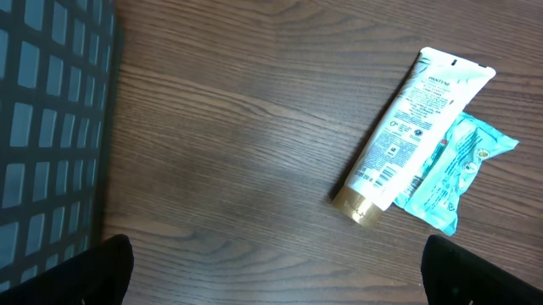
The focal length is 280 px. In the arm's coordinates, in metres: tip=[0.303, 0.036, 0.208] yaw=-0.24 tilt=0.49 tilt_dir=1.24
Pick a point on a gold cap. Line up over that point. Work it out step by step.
Gold cap: at (351, 202)
Where the gripper would land: (262, 189)
Gap right in the picture ≈ 0.089 m
Gap up in the picture ≈ -0.010 m
Picture right, in the arm's axes = (cos(yaw), sin(yaw)) = (cos(-0.24), sin(-0.24)) = (0.971, -0.238)
Picture up, in the arm's axes = (-sin(yaw), cos(yaw)) = (0.238, 0.971)
Move = gap right × picture right + gap up × picture up = 0.089 × (0.971, -0.238) + (-0.010) × (0.238, 0.971) = (0.084, -0.031) m
New position = tip + move = (0.303, 0.036) + (0.084, -0.031) = (0.387, 0.005) m
Distance to move = √(0.084² + (-0.031)²) = 0.090 m
Lined up before moving (within 0.02 m)? 0.090 ≥ 0.02, so no
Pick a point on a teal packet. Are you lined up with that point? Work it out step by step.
Teal packet: at (473, 142)
Where the gripper would land: (262, 189)
Gap right in the picture ≈ 0.217 m
Gap up in the picture ≈ 0.052 m
Picture right, in the arm's axes = (cos(yaw), sin(yaw)) = (cos(-0.24), sin(-0.24)) = (0.971, -0.238)
Picture up, in the arm's axes = (-sin(yaw), cos(yaw)) = (0.238, 0.971)
Move = gap right × picture right + gap up × picture up = 0.217 × (0.971, -0.238) + 0.052 × (0.238, 0.971) = (0.223, -0.001) m
New position = tip + move = (0.303, 0.036) + (0.223, -0.001) = (0.526, 0.035) m
Distance to move = √(0.223² + (-0.001)²) = 0.223 m
Lined up (within 0.02 m)? 0.223 ≥ 0.02, so no
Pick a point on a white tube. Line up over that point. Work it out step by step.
White tube: at (447, 79)
Where the gripper would land: (262, 189)
Gap right in the picture ≈ 0.194 m
Gap up in the picture ≈ 0.120 m
Picture right, in the arm's axes = (cos(yaw), sin(yaw)) = (cos(-0.24), sin(-0.24)) = (0.971, -0.238)
Picture up, in the arm's axes = (-sin(yaw), cos(yaw)) = (0.238, 0.971)
Move = gap right × picture right + gap up × picture up = 0.194 × (0.971, -0.238) + 0.120 × (0.238, 0.971) = (0.217, 0.070) m
New position = tip + move = (0.303, 0.036) + (0.217, 0.070) = (0.520, 0.106) m
Distance to move = √(0.217² + 0.070²) = 0.228 m
Lined up before moving (within 0.02 m)? 0.228 ≥ 0.02, so no
